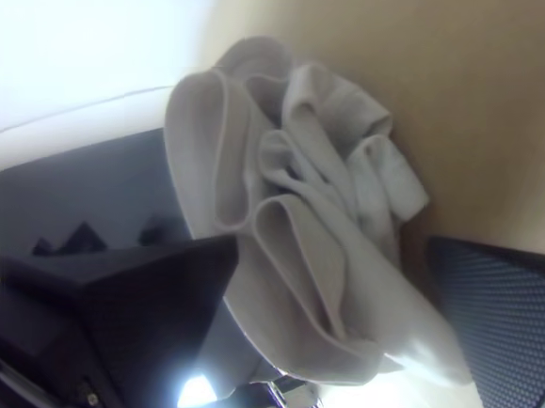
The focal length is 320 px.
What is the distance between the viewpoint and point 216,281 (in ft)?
0.317

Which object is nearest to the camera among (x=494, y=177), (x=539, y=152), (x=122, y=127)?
(x=539, y=152)

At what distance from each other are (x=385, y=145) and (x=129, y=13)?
0.743m

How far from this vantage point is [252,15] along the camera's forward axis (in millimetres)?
289

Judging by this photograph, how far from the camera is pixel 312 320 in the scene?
0.131 metres

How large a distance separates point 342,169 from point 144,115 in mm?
1466

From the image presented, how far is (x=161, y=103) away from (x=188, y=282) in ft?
4.617

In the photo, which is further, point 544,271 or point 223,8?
point 223,8

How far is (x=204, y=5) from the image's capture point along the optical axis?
67.6 cm

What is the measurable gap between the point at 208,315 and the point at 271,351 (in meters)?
0.050

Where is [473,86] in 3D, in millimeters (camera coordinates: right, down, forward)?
(78, -45, 103)

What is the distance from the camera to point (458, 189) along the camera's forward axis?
0.128m

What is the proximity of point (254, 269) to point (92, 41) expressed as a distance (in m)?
0.840

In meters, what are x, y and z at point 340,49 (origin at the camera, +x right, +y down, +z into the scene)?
(0.039, -0.093, 0.177)

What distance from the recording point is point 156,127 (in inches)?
66.12

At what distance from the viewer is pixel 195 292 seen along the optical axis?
0.086 metres

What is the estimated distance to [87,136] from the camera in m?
1.433

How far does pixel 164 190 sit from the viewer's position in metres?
1.696

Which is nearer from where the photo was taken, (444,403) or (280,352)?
(280,352)

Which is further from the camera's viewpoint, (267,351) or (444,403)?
(444,403)

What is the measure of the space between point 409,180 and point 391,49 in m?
0.067

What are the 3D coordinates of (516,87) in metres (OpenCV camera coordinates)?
(0.085, -0.040, 0.085)

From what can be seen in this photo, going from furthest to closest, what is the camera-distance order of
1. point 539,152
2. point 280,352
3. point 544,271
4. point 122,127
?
1. point 122,127
2. point 280,352
3. point 539,152
4. point 544,271
